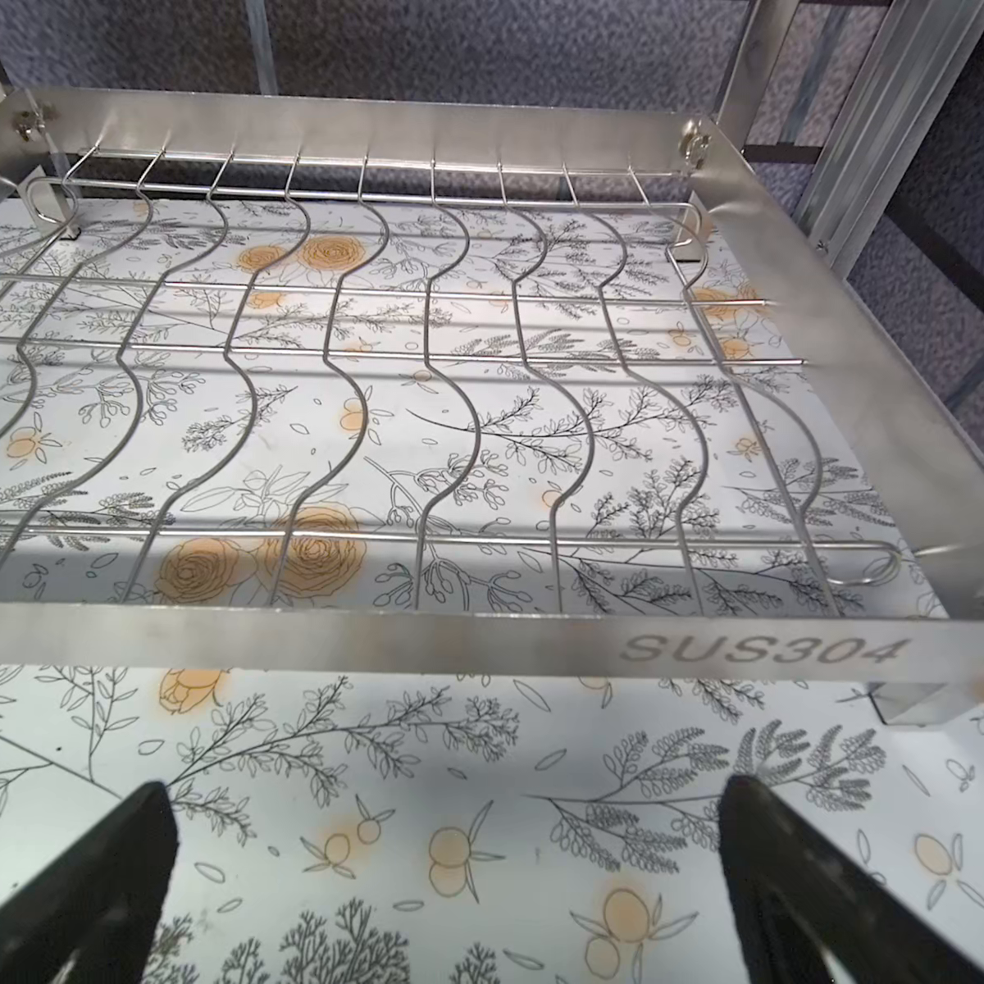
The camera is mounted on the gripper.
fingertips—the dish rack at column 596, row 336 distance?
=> 25.3 centimeters
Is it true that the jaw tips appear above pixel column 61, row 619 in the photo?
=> no
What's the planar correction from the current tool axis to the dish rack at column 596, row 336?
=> right by 8.0 centimeters; up by 2.7 centimeters
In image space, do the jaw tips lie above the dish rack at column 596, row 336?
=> no
